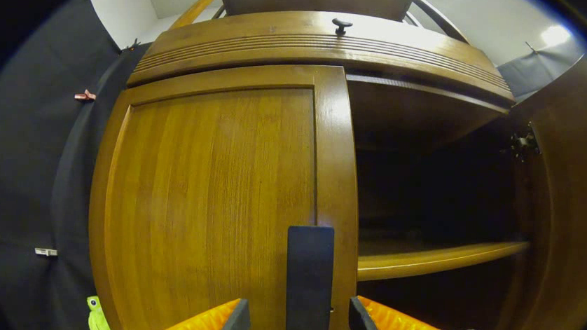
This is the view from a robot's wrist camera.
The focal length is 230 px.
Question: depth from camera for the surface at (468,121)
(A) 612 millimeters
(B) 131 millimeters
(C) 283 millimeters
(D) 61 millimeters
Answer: (C) 283 millimeters

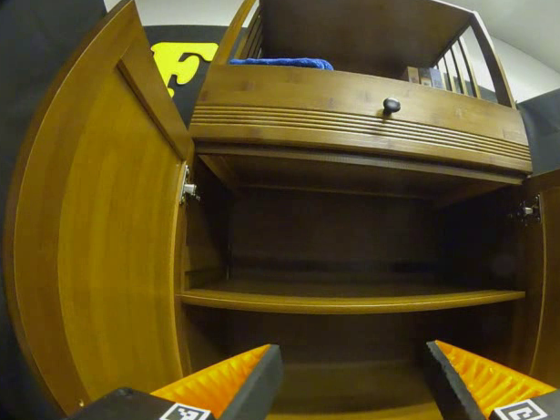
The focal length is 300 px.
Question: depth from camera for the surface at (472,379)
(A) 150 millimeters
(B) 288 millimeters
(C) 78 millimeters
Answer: (C) 78 millimeters

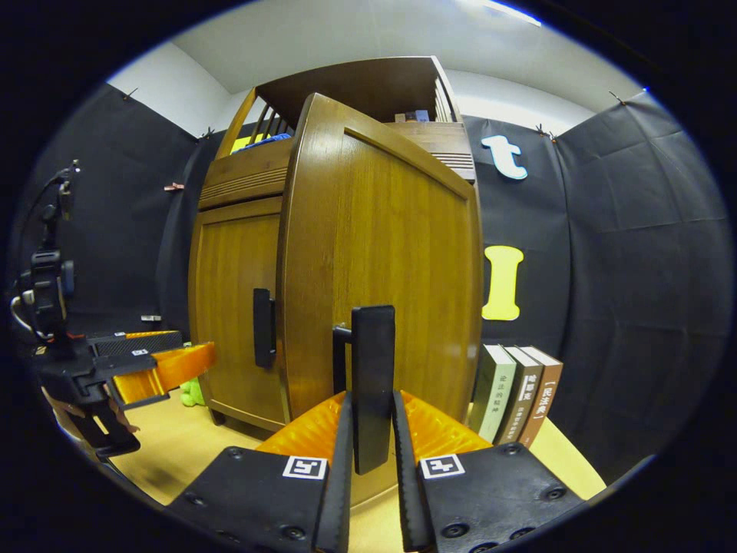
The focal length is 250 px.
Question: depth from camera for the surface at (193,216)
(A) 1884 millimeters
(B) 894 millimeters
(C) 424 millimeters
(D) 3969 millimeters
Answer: (B) 894 millimeters

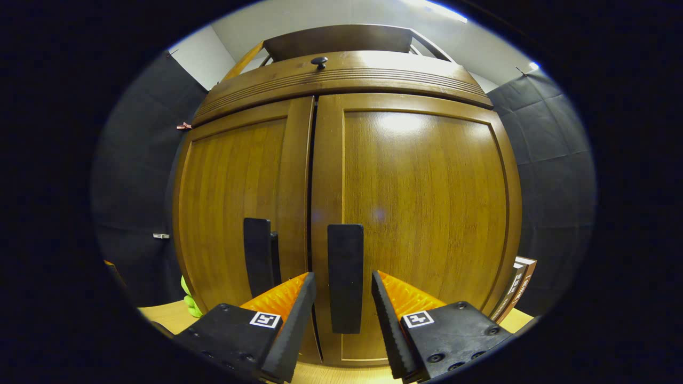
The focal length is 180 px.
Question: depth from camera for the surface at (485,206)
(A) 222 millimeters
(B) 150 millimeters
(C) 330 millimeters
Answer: (B) 150 millimeters

